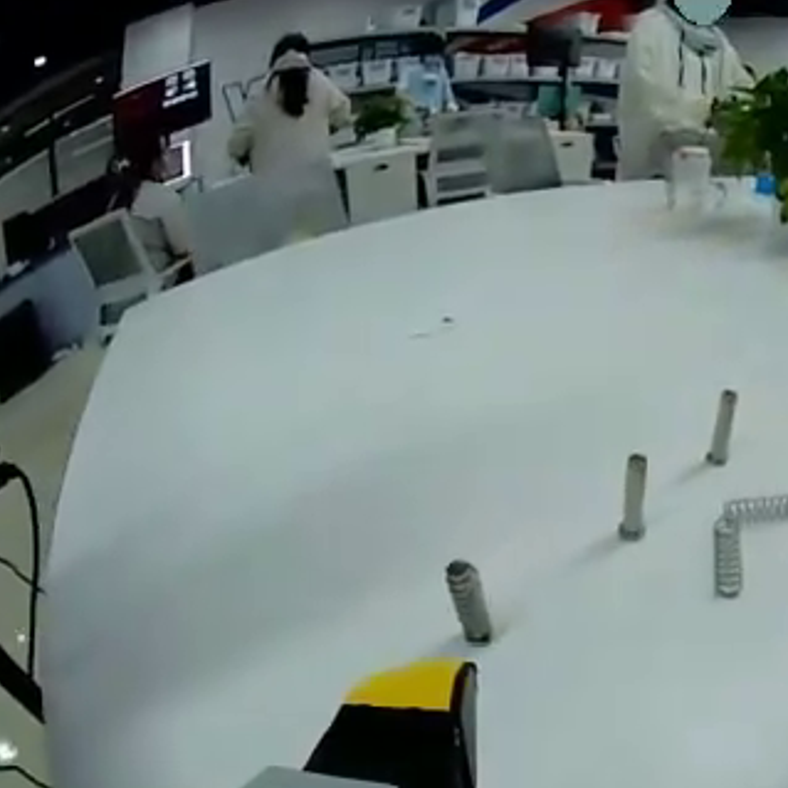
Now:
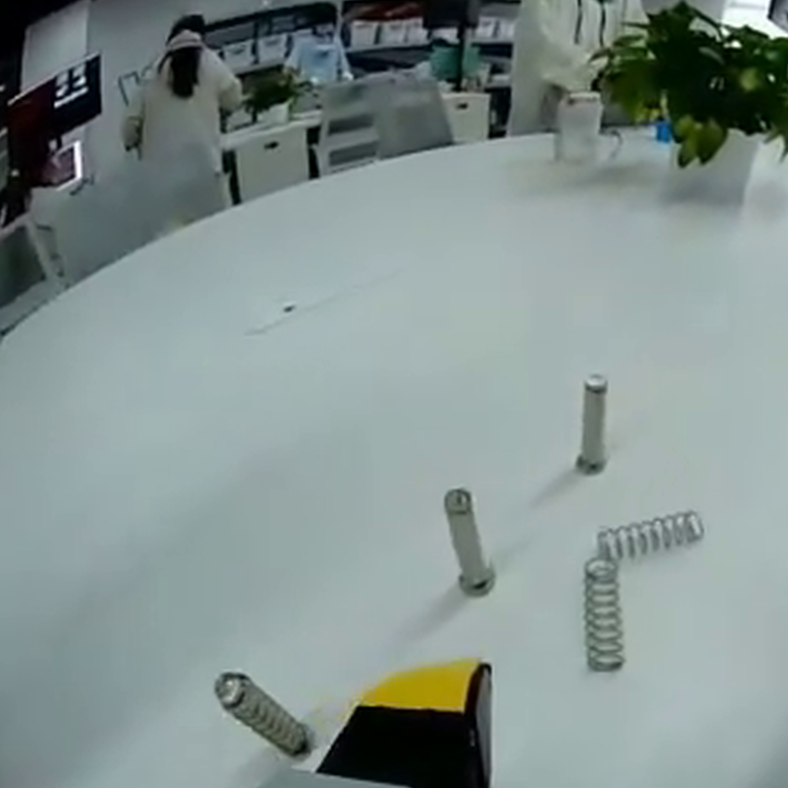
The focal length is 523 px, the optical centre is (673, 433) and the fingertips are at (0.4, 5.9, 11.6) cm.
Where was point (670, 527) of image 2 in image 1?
[777, 504]
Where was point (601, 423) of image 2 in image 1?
[729, 428]
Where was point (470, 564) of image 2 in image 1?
[631, 515]
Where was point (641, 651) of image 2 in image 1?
[751, 593]
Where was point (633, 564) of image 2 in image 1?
[749, 528]
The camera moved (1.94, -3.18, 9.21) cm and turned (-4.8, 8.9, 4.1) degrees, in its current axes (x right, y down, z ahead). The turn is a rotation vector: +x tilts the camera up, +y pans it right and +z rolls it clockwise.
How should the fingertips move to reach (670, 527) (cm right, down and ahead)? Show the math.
Same point in image 1: (777, 504)
Lens distortion: small
Corrected for the turn = (777, 504) rotated by (4.8, -8.9, -4.1) degrees = (697, 454)
Parallax in y = 454 - 527 = -73 px
Pixels from centre = 454 - 433 = 21 px
Depth = (focal length · move down - pixels from centre · move ahead) / parallax = (523 · (-3.18) - 21 · 9.21) / (-73) = (-1663.14 - 193.41) / (-73) = -1856.55 / (-73) = 25.4 cm
Right of the camera = (x - centre x) · depth / focal length = (670 - 673) · 25.4 / 523 = -0.1 cm
Down from the camera = (y - centre y) · depth / focal length = (527 - 433) · 25.4 / 523 = 4.6 cm
Offset = (right, down, depth) - fingertips = (-0.1, 4.6, 25.4) - (0.4, 5.9, 11.6) = (-0.5, -1.3, 13.8) cm
Between the fingers? no
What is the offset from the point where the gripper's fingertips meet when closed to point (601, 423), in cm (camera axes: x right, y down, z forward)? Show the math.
Same point in image 1: (729, 428)
Lens distortion: small
Corrected for the turn = (729, 428) rotated by (4.8, -8.9, -4.1) degrees = (646, 383)
Parallax in x = 646 - 601 = 45 px
Pixels from centre = 646 - 673 = -27 px
Depth = (focal length · move right - pixels from centre · move ahead) / parallax = (523 · 1.94 - (-27) · 9.21) / 45 = (1014.62 - (-248.67)) / 45 = 1263.29 / 45 = 28.1 cm
Right of the camera = (x - centre x) · depth / focal length = (601 - 673) · 28.1 / 523 = -3.9 cm
Down from the camera = (y - centre y) · depth / focal length = (423 - 433) · 28.1 / 523 = -0.5 cm
Offset = (right, down, depth) - fingertips = (-3.9, -0.5, 28.1) - (0.4, 5.9, 11.6) = (-4.3, -6.4, 16.5) cm
Between the fingers? no
